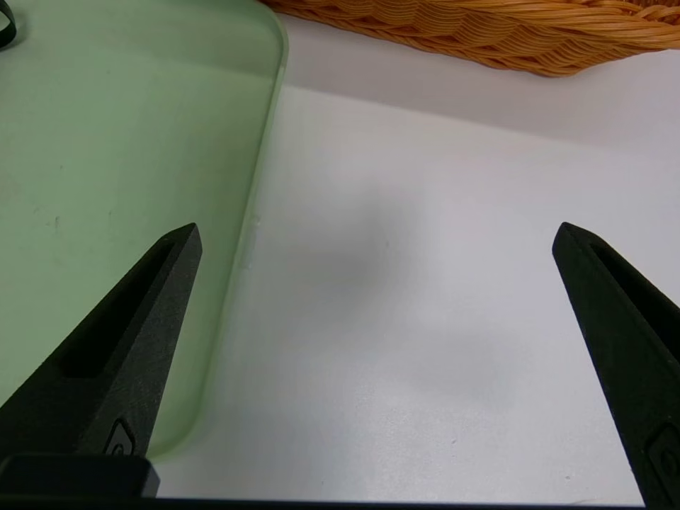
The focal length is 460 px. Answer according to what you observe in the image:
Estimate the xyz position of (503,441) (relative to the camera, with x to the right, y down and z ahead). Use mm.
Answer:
(88, 100, 244)

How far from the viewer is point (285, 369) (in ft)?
0.812

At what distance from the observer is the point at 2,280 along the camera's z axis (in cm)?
24.9

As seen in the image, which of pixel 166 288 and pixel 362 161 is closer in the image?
pixel 166 288

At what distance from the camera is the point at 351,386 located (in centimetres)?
24.7

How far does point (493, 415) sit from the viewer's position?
9.71 inches

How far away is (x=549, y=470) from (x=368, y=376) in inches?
4.23

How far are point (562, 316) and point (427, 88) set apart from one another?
15.7 centimetres

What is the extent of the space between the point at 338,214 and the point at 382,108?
7.3cm

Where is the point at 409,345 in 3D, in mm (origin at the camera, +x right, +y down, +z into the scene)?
(38, 50, 252)

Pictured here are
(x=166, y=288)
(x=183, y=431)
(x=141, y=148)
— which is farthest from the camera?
(x=141, y=148)

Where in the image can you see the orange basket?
[516, 32]

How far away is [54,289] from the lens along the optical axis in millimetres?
250

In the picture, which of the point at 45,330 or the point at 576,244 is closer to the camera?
the point at 576,244

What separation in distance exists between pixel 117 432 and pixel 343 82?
252 millimetres

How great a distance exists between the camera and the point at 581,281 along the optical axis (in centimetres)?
10.4

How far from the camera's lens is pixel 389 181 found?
0.271 m

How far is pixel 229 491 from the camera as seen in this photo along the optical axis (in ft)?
0.770
